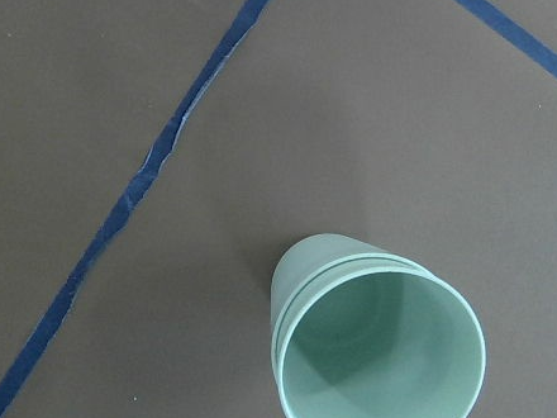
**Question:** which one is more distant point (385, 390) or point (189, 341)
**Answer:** Point (189, 341).

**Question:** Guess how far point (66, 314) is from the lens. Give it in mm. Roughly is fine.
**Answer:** Roughly 298 mm.

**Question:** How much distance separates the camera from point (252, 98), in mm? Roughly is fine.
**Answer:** Roughly 291 mm.

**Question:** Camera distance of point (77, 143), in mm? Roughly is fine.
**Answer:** Roughly 285 mm.

